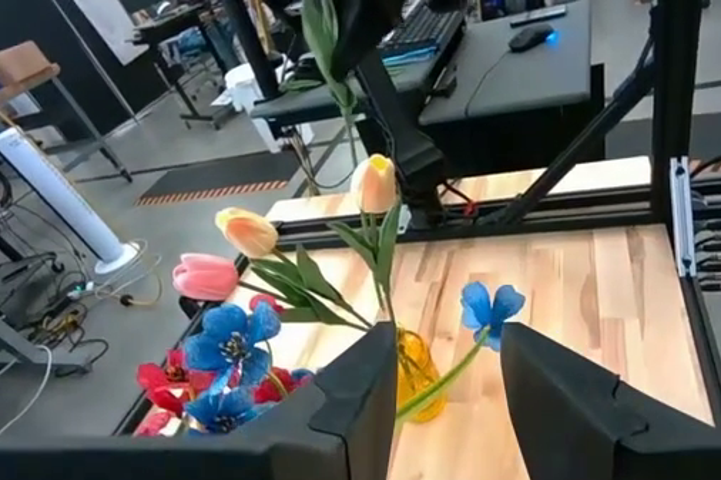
For the pink tulip at [207, 278] to get to the leaf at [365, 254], it must be dragged across the image to the right.
from the camera's view, the pink tulip at [207, 278] is, relative to the cream tulip at [374, 191], on the left.
Sliding the pink tulip at [207, 278] over to the cream tulip at [374, 191] would move it in the image in this vertical direction: up.
Along the image's vertical axis, the yellow vase is displaced from the leaf in this direction: down.
Horizontal move in the image needed to bring the yellow vase to the pink tulip at [207, 278]: left.
